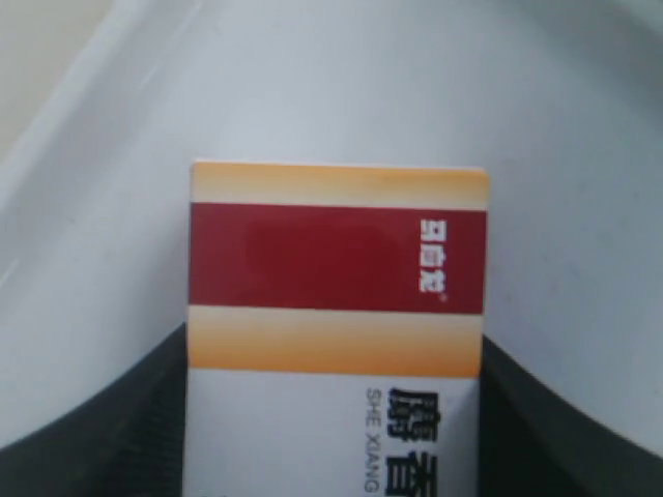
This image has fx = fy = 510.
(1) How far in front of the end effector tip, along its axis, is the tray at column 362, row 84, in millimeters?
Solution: The tray at column 362, row 84 is 34 millimeters ahead.
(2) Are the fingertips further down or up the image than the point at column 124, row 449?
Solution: In the image, the fingertips appear further up.
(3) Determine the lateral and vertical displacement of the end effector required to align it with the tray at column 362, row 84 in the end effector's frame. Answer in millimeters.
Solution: Move the gripper 7 millimeters to the right and 60 millimeters up.
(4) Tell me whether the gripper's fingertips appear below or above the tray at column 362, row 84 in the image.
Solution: The gripper's fingertips appear below the tray at column 362, row 84 in the image.
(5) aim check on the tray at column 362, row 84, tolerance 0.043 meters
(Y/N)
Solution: N
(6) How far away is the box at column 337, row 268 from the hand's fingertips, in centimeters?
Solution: Estimated at 3.3 centimeters.
